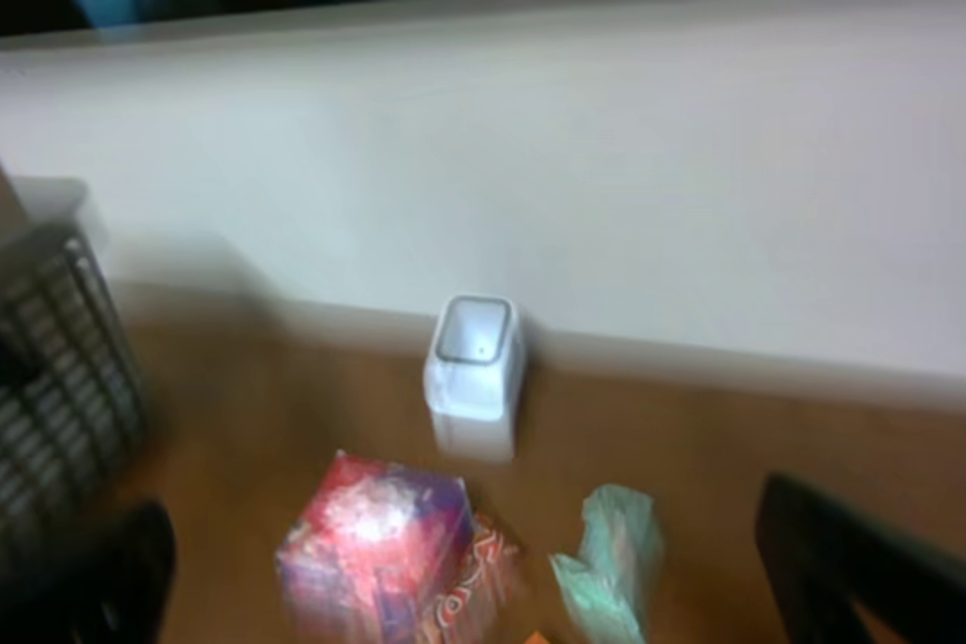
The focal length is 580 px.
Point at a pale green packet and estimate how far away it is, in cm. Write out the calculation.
Location: (607, 578)
Opposite edges: (556, 554), (656, 574)
Apparent span = √((656 - 556)² + (574 - 554)²) = 102 px
True span ≈ 8.3 cm
Distance from the camera = focal length × true span / apparent span = 580 × 8.3 / 102 = 47.2 cm
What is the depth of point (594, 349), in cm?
70.6
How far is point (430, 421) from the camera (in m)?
0.668
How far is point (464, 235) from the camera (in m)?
0.671
